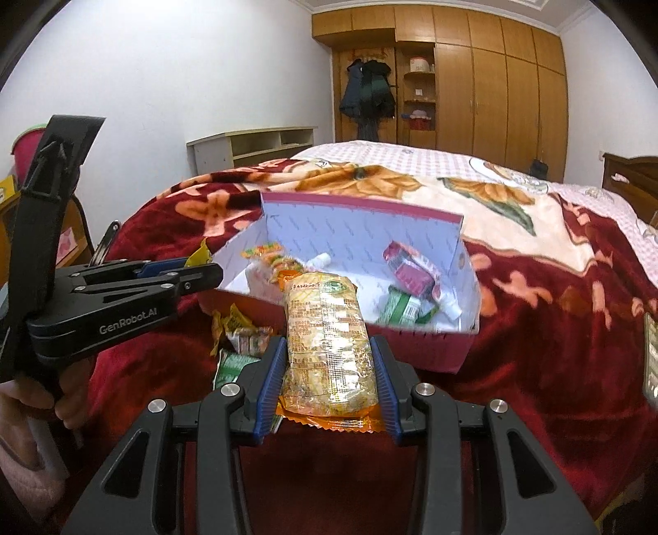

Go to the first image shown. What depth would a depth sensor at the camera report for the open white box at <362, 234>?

Looking through the camera, the open white box at <362, 234> is about 0.330 m away.

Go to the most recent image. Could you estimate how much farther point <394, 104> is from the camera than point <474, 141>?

Depth-wise, point <394, 104> exceeds point <474, 141> by 0.491 m.

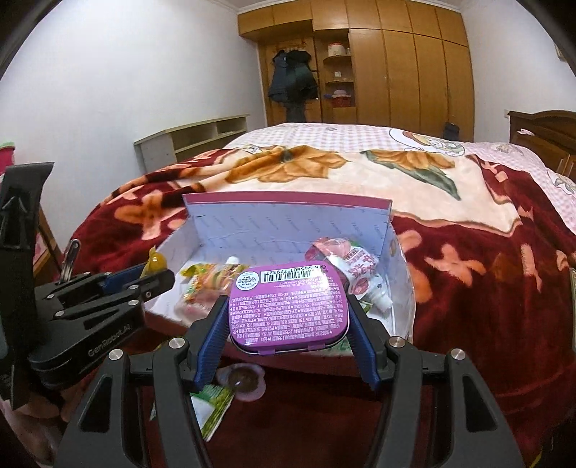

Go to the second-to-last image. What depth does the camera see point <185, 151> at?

Point <185, 151> appears at a camera distance of 1.321 m.

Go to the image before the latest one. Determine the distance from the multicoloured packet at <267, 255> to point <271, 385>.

The vector from the multicoloured packet at <267, 255> to point <271, 385> has a length of 0.190 m.

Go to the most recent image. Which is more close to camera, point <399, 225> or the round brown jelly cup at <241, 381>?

Between the round brown jelly cup at <241, 381> and point <399, 225>, the nearer to the camera turns out to be the round brown jelly cup at <241, 381>.

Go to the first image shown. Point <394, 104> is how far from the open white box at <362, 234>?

The Euclidean distance from the open white box at <362, 234> to point <394, 104> measures 3.203 m.

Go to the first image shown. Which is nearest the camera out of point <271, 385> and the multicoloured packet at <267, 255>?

Between point <271, 385> and the multicoloured packet at <267, 255>, the one closer to the camera is point <271, 385>.

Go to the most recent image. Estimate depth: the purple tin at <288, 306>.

The distance from the camera to the purple tin at <288, 306> comes out to 0.101 m.

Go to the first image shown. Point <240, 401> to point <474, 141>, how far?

The Euclidean distance from point <240, 401> to point <474, 141> measures 2.977 m.

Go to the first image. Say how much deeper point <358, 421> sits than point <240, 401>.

Taking point <240, 401> as the reference, point <358, 421> is farther away by 0.022 m.

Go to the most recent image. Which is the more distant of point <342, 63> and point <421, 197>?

From the camera's viewpoint, the farther of point <342, 63> and point <421, 197> is point <342, 63>.

